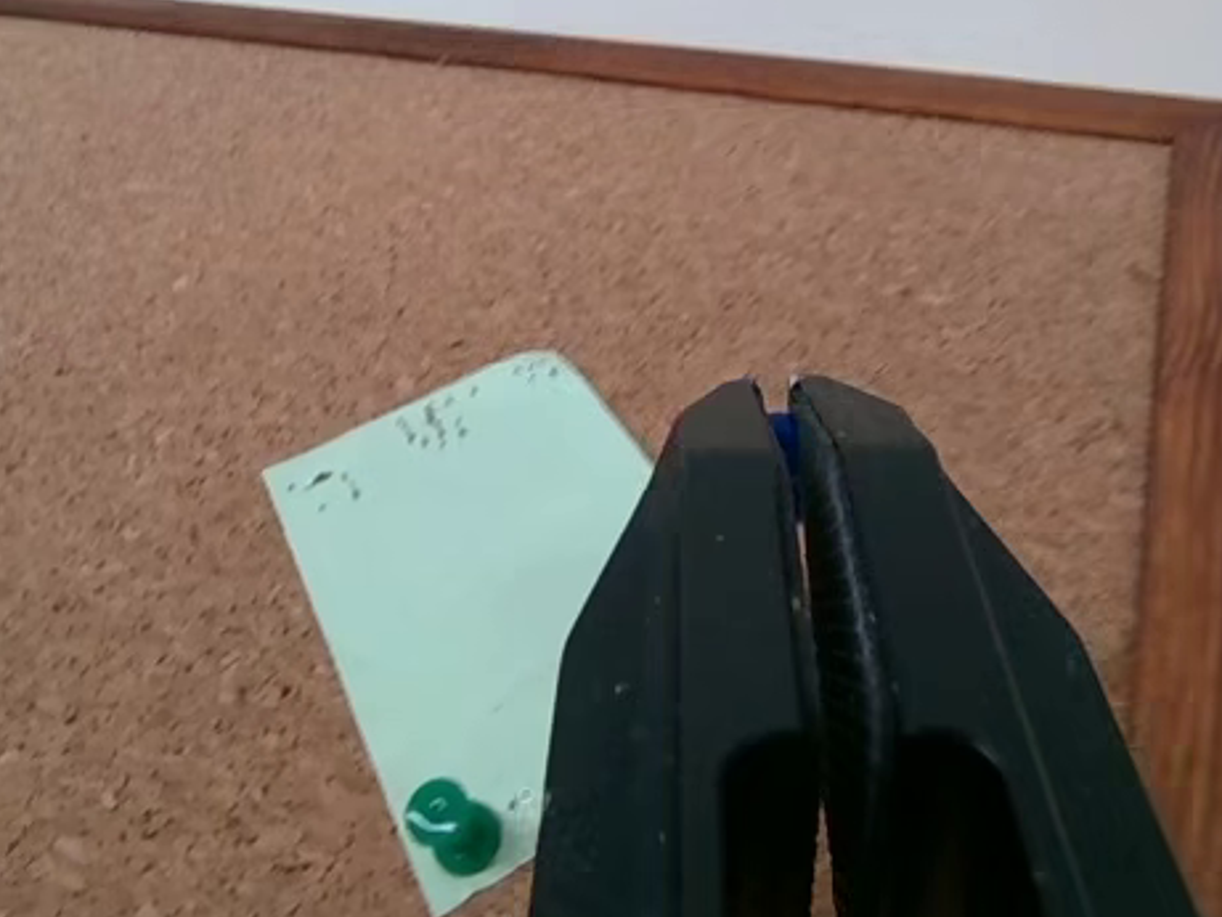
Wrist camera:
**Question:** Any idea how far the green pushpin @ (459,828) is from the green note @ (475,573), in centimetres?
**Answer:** ~3.8 centimetres

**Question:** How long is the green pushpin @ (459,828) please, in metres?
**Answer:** Looks like 0.012 metres.

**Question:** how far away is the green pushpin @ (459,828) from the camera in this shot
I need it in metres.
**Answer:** The camera is 0.110 metres from the green pushpin @ (459,828).

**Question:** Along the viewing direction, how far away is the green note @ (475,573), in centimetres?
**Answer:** 14.3 centimetres from the camera.

